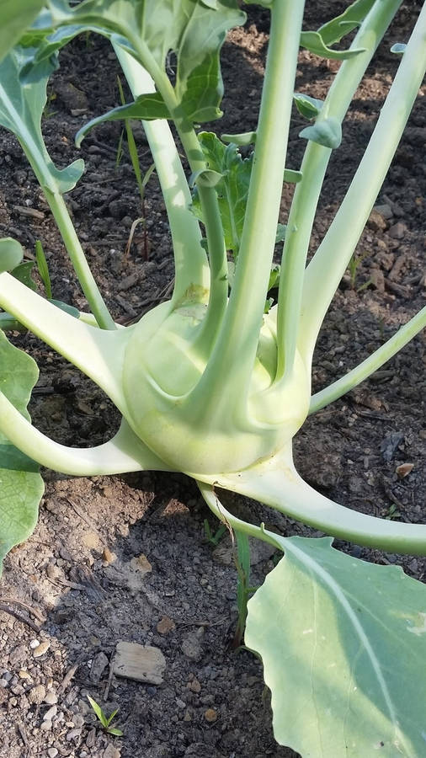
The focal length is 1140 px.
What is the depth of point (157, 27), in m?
0.468
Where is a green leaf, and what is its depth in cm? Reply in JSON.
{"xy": [227, 186], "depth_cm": 54.5}
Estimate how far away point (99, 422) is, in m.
0.658
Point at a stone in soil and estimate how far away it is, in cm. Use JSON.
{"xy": [139, 662], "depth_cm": 54.9}
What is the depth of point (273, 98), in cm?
48.3
